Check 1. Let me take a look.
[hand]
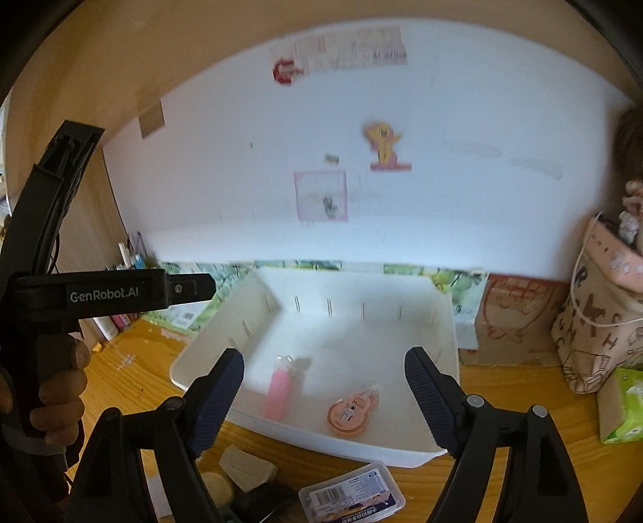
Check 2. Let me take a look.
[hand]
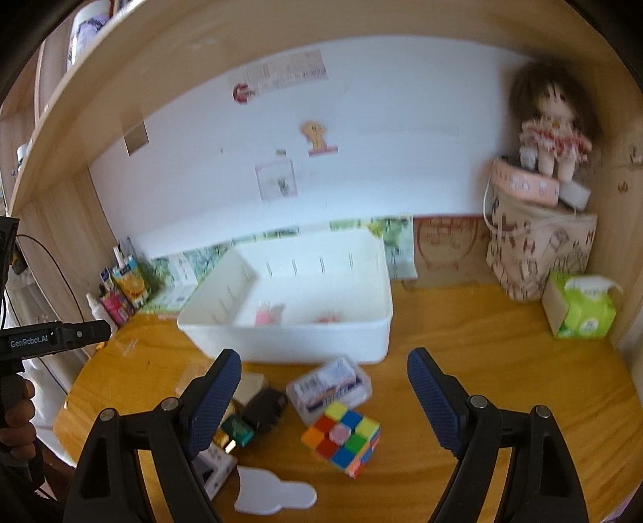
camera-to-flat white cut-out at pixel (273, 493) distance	17.5 cm
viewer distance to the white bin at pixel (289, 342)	29.1 cm
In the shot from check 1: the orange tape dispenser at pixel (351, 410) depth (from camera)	24.9 cm
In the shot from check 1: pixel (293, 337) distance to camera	38.1 cm
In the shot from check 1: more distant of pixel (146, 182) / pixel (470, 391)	pixel (146, 182)
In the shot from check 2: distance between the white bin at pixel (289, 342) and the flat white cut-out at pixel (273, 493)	17.8 cm
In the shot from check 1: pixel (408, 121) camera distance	22.1 cm
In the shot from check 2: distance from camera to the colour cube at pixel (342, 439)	18.8 cm
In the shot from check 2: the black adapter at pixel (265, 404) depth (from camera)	25.8 cm
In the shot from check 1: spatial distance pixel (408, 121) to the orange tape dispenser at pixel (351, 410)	32.8 cm
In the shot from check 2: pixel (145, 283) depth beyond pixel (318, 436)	35.6 cm
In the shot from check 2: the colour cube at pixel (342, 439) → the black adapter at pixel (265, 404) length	11.0 cm
